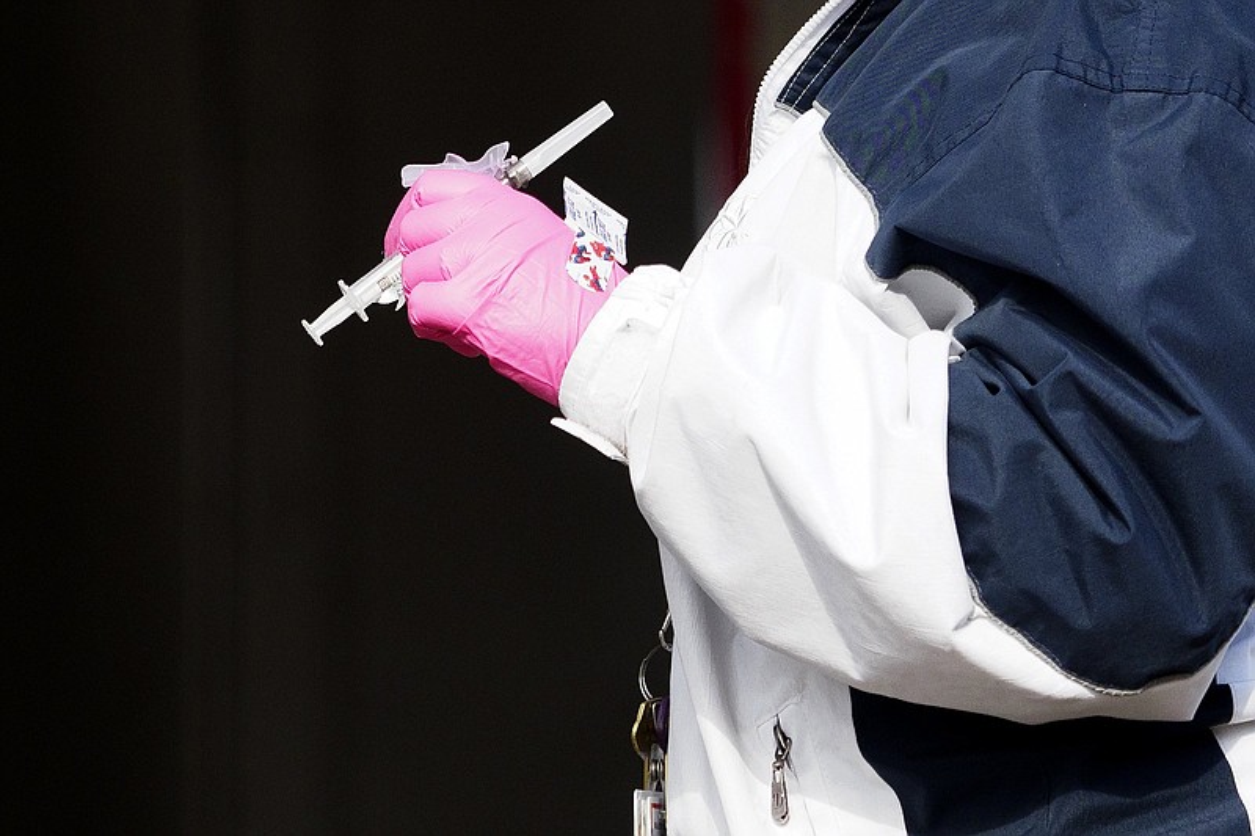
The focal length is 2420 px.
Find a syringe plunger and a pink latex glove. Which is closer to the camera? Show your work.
Syringe plunger: at (360, 297), depth ≈ 105.8 cm
Pink latex glove: at (491, 276), depth ≈ 95.6 cm
Comparison: 95.6 < 105.8
Closer: pink latex glove
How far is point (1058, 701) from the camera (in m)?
0.851
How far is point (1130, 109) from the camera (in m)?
0.848
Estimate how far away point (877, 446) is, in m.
0.838
